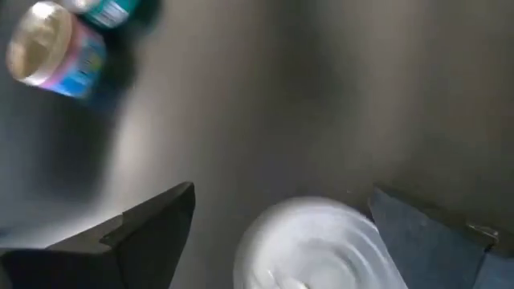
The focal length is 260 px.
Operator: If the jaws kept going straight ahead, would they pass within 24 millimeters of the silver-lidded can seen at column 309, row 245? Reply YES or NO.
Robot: NO
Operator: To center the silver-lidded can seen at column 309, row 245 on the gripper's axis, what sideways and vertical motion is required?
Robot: right by 2.1 centimeters; down by 5.5 centimeters
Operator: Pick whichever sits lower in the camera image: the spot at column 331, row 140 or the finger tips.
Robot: the finger tips
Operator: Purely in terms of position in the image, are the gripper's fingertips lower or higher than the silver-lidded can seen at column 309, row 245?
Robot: higher
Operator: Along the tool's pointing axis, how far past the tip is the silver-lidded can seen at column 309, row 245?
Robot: 3.2 centimeters
